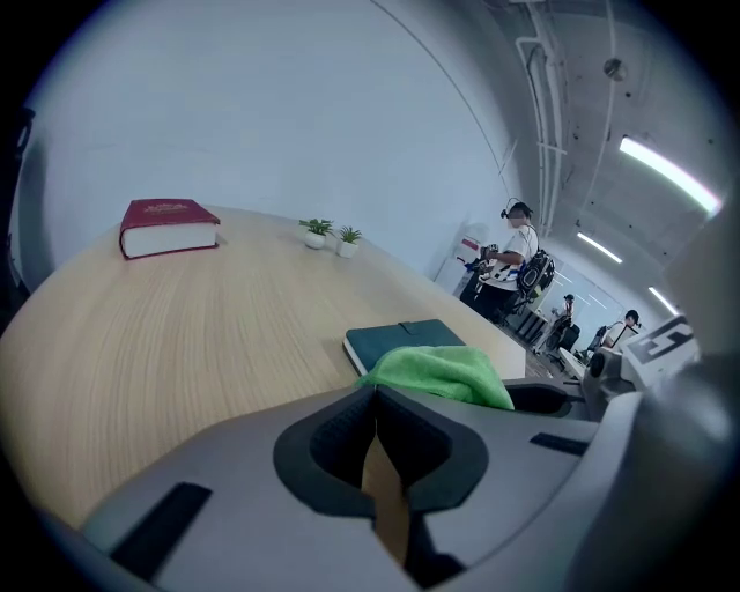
the spot at <399, 333> depth from viewpoint	23.3 centimeters.
lens-to-spot at <507, 206> distance	222.2 centimeters.
the spot at <318, 260> rearward offset from the spot at <249, 399>	30.8 centimeters.
the spot at <416, 187> range from camera	114.2 centimeters.
the spot at <416, 189>/the spot at <271, 399> closer to camera	The spot at <271, 399>.
direct distance the spot at <416, 187>–the spot at <399, 333>	127.4 centimeters.
